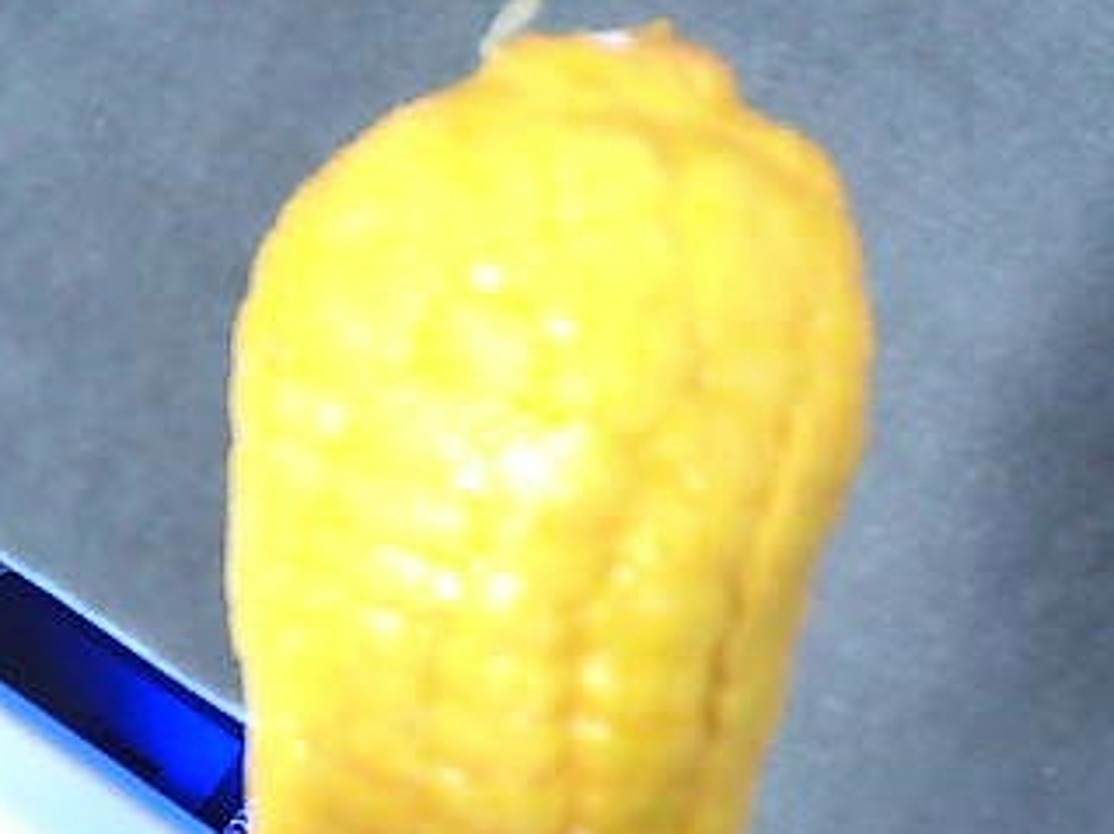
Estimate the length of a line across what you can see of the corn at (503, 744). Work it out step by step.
Real size ≈ 3.5 cm
Edges: (248, 739), (765, 751)
Size in the image = sqrt((765 - 248)^2 + (751 - 739)^2) = 517 px
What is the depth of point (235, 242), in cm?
33.7
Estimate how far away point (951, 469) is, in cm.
31.9
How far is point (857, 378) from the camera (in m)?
0.100
